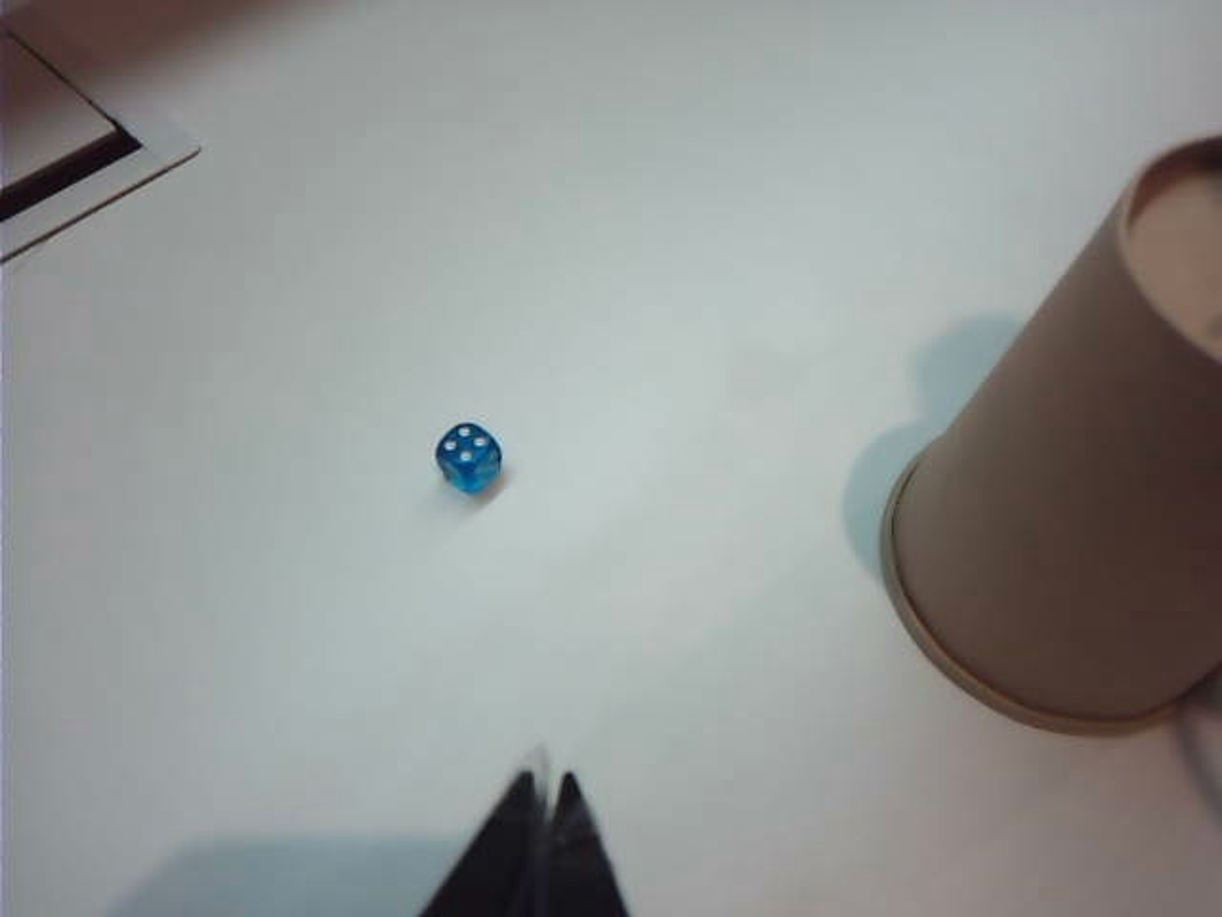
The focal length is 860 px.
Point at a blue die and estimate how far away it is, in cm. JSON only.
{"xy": [468, 453], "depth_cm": 19.9}
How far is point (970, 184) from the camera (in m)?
0.265
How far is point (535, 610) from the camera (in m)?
0.191
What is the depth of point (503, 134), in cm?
27.9
